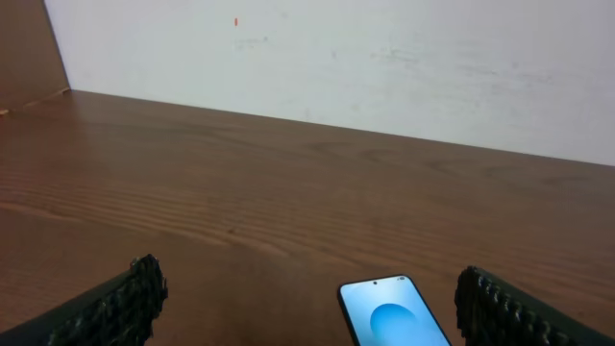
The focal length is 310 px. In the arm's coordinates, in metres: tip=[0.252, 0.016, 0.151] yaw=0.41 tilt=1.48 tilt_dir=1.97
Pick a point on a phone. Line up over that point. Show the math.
Phone: at (387, 312)
Spot straight below the gripper: below the picture
Offset right in the picture ≈ 0.083 m
Offset up in the picture ≈ 0.101 m
Picture right, in the arm's axes = (cos(yaw), sin(yaw)) = (cos(0.41), sin(0.41)) = (0.917, 0.399)
Picture up, in the arm's axes = (-sin(yaw), cos(yaw)) = (-0.399, 0.917)
Move = offset right × picture right + offset up × picture up = 0.083 × (0.917, 0.399) + 0.101 × (-0.399, 0.917) = (0.036, 0.126) m
Target = tip + move = (0.252, 0.016) + (0.036, 0.126) = (0.288, 0.142) m
Distance to move = √(0.036² + 0.126²) = 0.131 m
Lined up before the move (within 0.02 m)? 0.131 ≥ 0.02, so no
